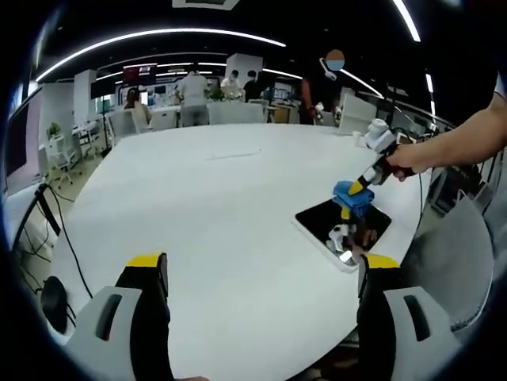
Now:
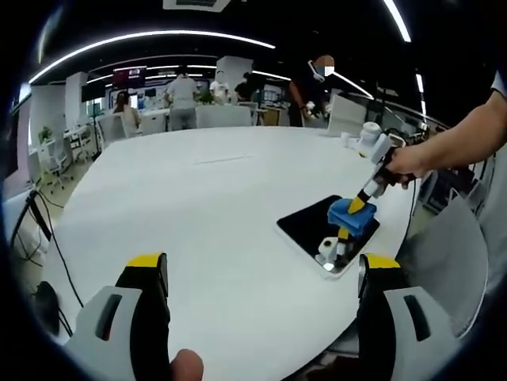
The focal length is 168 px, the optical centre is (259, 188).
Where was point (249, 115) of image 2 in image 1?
[261, 112]
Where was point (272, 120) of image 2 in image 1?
[283, 117]
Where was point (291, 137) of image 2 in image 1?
[302, 135]
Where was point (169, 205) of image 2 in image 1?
[183, 199]
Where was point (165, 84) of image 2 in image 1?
[174, 81]
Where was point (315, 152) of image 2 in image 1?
[327, 150]
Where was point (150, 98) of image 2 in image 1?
[160, 95]
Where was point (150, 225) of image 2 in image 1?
[162, 217]
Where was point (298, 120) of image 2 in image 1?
[309, 118]
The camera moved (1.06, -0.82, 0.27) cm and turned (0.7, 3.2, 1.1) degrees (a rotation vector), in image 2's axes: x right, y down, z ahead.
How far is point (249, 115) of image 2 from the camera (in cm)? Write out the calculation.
Match in image 1: (261, 112)
Lens distortion: too large to triangulate
Depth ≈ 130.7 cm
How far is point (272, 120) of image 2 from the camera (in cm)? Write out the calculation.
Match in image 1: (283, 117)
Lens distortion: too large to triangulate
Depth ≈ 437.7 cm
